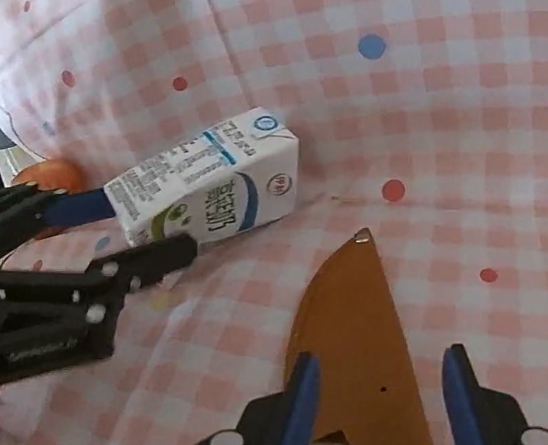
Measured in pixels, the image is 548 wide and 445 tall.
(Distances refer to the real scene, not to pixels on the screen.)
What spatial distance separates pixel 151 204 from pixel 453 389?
165 millimetres

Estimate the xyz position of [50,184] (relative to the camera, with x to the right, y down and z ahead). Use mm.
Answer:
(-210, -38, 352)

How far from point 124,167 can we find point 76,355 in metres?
0.219

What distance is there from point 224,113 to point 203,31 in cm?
5.9

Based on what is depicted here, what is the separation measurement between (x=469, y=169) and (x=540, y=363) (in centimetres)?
13.2

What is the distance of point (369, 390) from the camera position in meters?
0.147

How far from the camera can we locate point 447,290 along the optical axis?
0.627 feet

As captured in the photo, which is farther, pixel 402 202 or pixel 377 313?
pixel 402 202

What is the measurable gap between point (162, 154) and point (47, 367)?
0.436 ft

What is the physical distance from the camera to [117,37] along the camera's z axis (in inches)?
9.71

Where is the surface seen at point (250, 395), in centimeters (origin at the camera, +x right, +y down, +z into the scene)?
(-1.3, 7.4, 17.2)

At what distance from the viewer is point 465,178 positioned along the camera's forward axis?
0.240 metres

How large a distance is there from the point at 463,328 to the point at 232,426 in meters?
0.111

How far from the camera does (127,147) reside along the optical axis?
310 mm

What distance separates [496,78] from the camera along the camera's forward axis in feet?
0.661

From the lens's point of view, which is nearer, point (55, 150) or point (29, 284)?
point (29, 284)

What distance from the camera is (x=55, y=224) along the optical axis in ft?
0.699

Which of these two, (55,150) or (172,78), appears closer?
(172,78)

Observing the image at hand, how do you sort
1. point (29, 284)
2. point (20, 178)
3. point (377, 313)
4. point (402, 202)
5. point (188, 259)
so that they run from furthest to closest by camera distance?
point (20, 178)
point (402, 202)
point (188, 259)
point (377, 313)
point (29, 284)

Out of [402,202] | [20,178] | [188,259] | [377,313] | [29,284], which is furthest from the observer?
[20,178]

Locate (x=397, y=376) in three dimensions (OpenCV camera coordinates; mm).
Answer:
(45, 59, 148)

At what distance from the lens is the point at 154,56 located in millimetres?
256

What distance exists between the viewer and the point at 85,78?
27.8 cm
